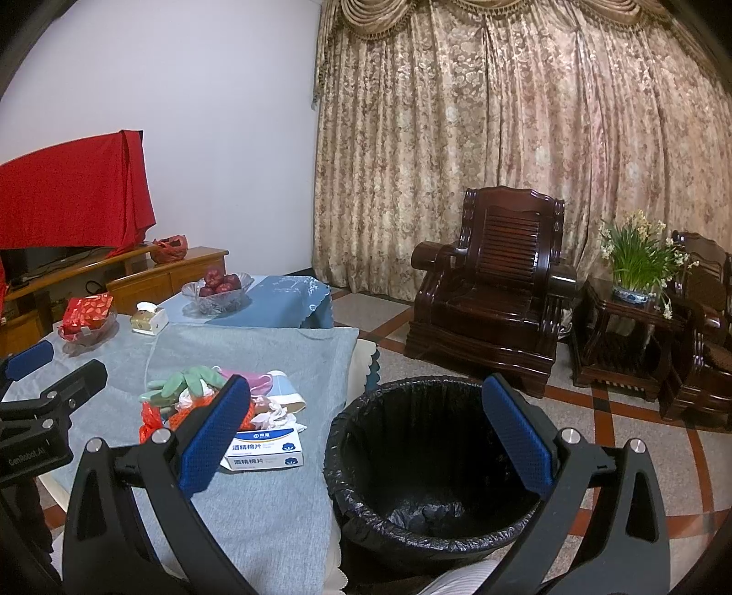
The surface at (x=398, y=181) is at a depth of 216 centimeters.
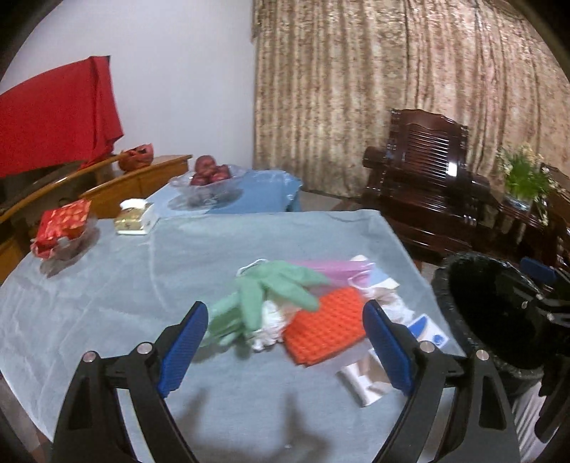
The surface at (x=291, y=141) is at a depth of 219 centimeters.
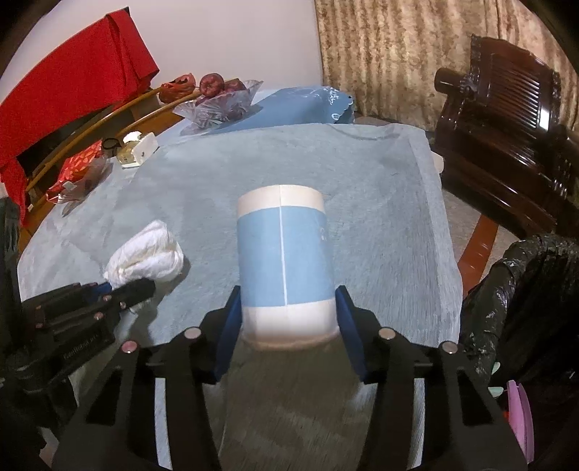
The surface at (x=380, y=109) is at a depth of 170 centimeters.
